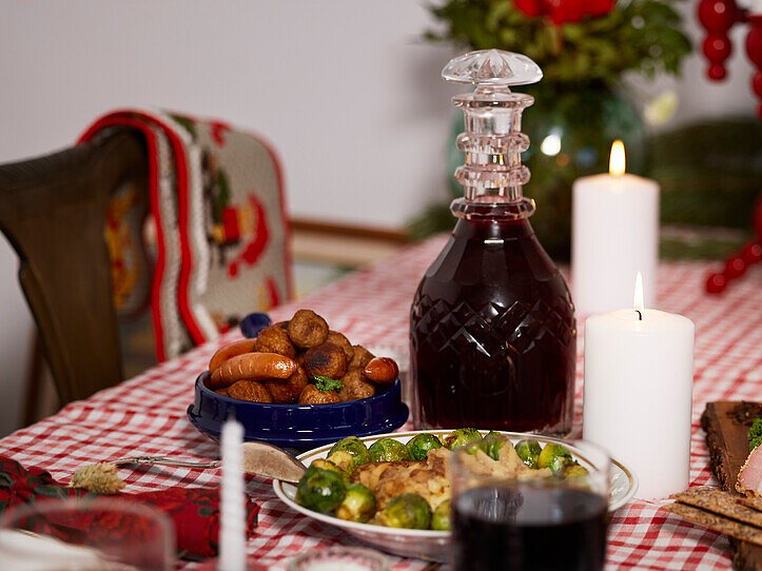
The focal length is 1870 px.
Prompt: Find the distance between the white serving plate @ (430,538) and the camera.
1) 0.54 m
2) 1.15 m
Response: 2)

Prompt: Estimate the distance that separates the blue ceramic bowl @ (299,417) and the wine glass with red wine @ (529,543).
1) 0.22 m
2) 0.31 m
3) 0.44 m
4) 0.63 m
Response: 2)

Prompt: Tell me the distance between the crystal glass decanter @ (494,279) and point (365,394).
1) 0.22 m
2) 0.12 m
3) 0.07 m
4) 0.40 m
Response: 2)

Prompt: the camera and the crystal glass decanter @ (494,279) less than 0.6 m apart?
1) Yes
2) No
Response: 2)

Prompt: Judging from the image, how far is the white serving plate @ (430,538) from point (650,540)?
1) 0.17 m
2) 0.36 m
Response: 1)

